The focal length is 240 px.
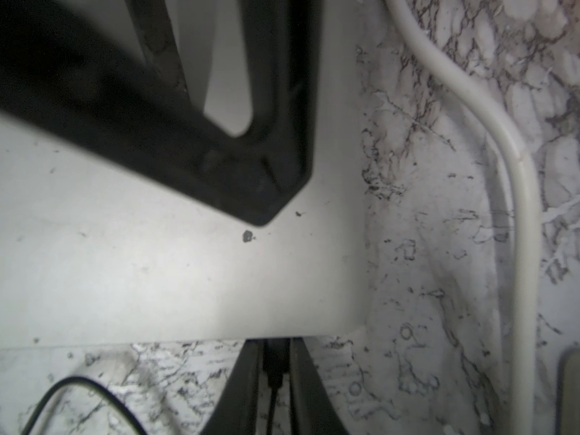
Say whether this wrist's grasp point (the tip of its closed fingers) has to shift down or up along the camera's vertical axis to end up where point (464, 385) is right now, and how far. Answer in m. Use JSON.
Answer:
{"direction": "down", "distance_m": 0.018}

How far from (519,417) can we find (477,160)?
0.328 feet

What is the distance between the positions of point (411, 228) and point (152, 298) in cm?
10.9

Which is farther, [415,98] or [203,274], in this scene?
[415,98]

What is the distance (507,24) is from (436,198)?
97mm

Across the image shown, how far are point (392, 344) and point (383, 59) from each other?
12.2cm

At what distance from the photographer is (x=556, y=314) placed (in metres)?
0.119

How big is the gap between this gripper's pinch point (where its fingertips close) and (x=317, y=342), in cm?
1.8

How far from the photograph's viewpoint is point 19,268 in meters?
0.077

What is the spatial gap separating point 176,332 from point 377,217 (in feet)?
0.300

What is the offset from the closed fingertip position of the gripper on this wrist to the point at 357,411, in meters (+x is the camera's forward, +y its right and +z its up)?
(0.008, 0.033, -0.026)

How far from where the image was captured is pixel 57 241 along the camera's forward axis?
3.10 inches

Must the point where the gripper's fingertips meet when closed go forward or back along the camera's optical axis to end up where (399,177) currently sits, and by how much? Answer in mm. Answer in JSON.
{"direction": "forward", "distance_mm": 18}

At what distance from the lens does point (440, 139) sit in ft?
0.389

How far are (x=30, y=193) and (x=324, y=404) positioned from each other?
4.40 inches

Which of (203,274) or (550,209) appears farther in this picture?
(550,209)

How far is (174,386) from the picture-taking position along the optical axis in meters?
0.092

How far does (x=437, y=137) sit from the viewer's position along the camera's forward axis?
119 millimetres

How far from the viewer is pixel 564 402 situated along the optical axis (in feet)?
0.368

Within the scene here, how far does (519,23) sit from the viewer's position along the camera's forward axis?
5.18 inches

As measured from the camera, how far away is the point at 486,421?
11.0 centimetres

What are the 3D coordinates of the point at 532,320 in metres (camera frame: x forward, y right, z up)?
(0.102, 0.094, -0.037)

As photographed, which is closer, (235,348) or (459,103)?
(235,348)

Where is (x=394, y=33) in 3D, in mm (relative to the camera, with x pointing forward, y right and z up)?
(120, 51, 84)

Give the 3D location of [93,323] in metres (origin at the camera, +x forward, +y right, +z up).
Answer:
(0.079, -0.066, -0.033)
